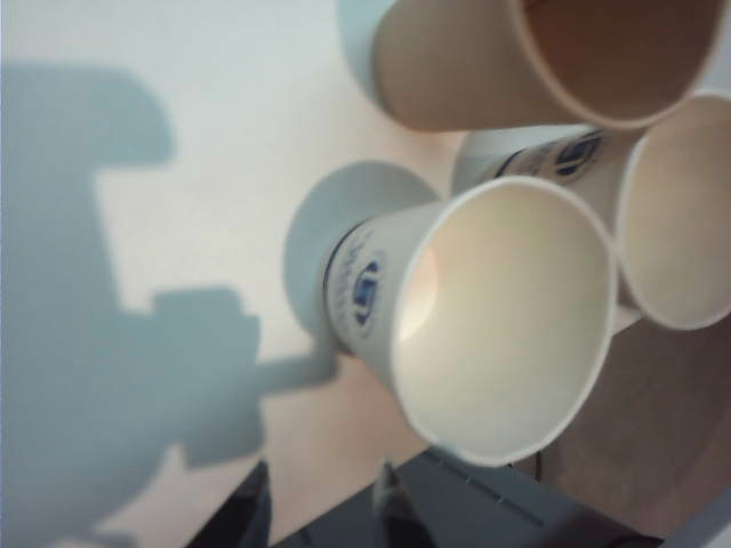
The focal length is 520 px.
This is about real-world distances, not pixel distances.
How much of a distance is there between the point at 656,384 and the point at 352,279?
153.1cm

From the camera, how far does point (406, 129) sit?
0.211 m

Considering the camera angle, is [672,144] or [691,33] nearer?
[691,33]

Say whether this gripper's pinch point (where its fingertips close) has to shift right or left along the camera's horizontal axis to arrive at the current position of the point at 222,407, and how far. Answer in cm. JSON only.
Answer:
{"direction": "left", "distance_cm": 4.8}

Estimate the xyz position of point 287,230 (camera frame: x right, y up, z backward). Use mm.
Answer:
(-33, 17, -195)

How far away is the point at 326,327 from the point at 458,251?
6.1 cm

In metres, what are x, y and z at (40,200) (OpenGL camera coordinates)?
(-0.104, 0.023, -0.161)

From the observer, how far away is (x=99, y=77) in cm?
16.4

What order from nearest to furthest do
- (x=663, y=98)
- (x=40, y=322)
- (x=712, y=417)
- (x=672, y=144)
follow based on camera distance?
(x=663, y=98) → (x=40, y=322) → (x=672, y=144) → (x=712, y=417)

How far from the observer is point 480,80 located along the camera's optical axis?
0.466 feet

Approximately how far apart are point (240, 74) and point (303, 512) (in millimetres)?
170

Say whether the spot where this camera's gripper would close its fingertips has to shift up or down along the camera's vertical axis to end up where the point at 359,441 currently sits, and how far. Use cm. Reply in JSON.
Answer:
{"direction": "down", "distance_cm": 3.2}

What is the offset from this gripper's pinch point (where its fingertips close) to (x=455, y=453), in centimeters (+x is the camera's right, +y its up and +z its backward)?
(3.0, -0.8, -4.0)

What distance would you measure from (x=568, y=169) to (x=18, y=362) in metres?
0.187

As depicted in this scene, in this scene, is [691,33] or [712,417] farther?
[712,417]

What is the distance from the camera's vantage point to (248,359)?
0.640 feet

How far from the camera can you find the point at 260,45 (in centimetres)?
18.3

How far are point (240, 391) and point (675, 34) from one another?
0.603 feet

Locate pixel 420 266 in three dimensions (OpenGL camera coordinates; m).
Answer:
(0.019, 0.004, -0.221)

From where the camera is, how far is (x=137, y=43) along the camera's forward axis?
0.167 metres

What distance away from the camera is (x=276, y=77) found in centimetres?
18.7

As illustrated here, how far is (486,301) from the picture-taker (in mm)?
196

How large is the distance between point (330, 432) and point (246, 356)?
49mm

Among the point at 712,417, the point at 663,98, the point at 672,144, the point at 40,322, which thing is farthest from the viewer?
the point at 712,417

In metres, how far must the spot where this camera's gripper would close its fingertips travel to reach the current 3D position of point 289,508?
0.130

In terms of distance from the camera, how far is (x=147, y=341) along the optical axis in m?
0.180

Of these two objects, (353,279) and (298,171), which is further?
(298,171)
